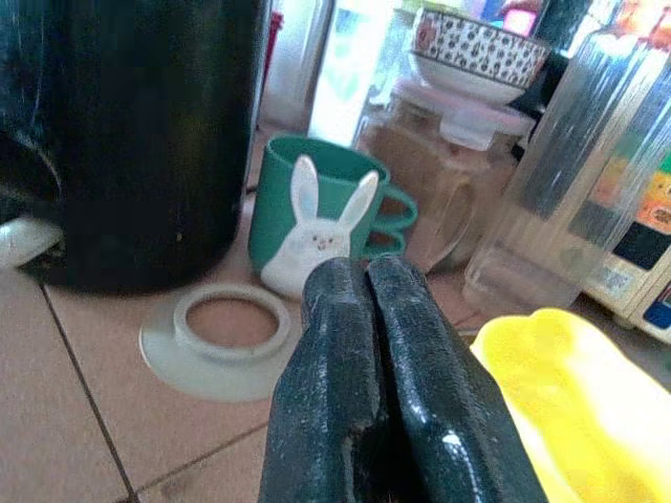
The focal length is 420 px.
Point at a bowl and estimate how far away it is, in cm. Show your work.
Location: (462, 55)
Edge pixels: (413, 39), (533, 79)
Size in pixels = sqrt((533 - 413)^2 + (79 - 39)^2) = 126 px
True size ≈ 9.3 cm
Depth = focal length * true size / size in pixels = 420 * 9.3 / 126 = 31.0 cm
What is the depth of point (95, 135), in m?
0.19
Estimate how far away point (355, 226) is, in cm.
25.8
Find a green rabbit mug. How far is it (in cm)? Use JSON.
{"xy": [322, 191], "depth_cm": 23.8}
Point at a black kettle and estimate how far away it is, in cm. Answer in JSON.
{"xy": [129, 99], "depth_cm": 19.2}
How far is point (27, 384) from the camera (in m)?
0.19
